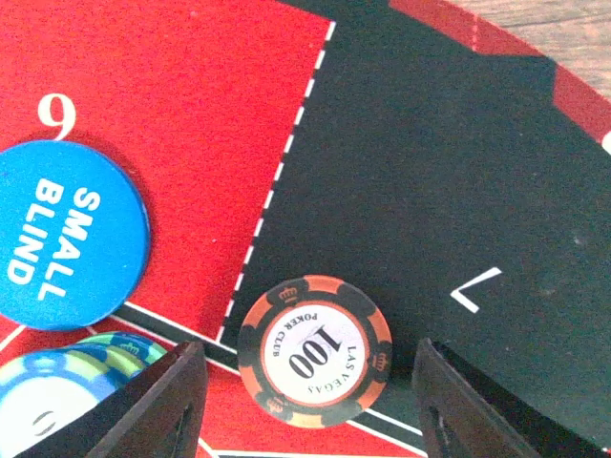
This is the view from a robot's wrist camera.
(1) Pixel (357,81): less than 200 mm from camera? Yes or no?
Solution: Yes
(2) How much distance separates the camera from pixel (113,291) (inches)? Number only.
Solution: 3.7
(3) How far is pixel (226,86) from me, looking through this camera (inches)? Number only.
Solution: 3.7
